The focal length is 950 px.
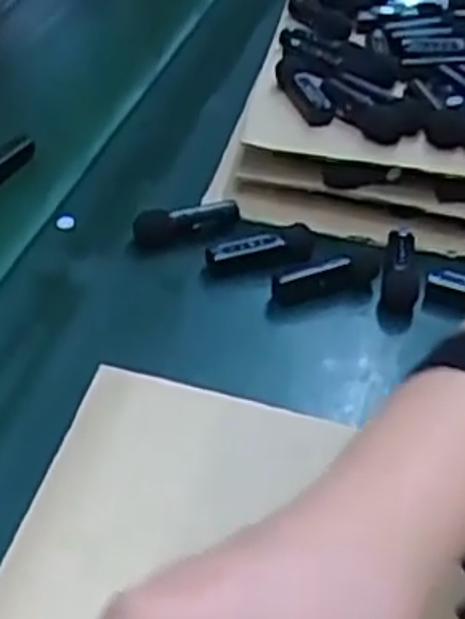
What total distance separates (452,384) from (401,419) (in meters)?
0.021

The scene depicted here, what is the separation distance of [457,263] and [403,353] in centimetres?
8.3

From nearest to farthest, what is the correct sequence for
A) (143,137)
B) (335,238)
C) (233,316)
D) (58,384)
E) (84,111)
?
1. (58,384)
2. (233,316)
3. (335,238)
4. (143,137)
5. (84,111)

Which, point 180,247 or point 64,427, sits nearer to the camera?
point 64,427

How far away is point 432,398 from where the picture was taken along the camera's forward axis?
29.4cm

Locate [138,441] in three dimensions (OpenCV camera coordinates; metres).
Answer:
(-0.044, 0.062, 0.438)

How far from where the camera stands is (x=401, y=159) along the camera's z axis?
562mm

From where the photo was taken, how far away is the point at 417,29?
66.9cm

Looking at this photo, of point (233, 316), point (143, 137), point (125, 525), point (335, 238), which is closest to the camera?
point (125, 525)

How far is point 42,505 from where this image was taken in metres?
0.401

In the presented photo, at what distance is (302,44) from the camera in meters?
0.650

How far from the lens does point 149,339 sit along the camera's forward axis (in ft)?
1.578

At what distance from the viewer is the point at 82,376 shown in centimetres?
45.5

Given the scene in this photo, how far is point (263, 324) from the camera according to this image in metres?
0.523

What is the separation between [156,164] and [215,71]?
174 millimetres

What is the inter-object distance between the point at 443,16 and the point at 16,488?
1.524 ft

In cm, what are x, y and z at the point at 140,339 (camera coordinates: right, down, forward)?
(-4.7, 1.5, 48.1)

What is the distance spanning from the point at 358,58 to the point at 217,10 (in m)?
0.231

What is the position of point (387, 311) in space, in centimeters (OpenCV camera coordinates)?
(8.5, 0.2, 53.3)

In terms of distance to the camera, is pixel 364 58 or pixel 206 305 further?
pixel 364 58

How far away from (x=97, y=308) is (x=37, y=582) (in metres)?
0.166

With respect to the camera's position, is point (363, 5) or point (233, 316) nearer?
point (233, 316)

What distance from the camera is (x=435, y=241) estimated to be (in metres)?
0.571
